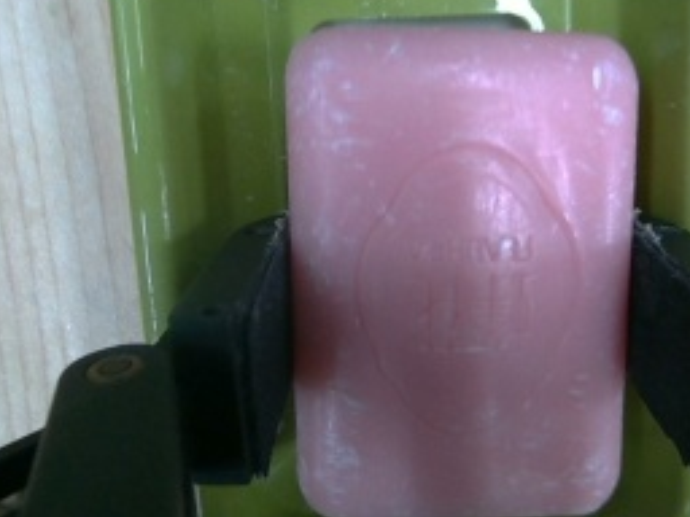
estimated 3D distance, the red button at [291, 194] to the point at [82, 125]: can't see any red button
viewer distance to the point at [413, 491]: 77 millimetres
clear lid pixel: clear lid not visible
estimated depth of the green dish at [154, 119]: 88 millimetres
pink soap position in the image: [459, 267]
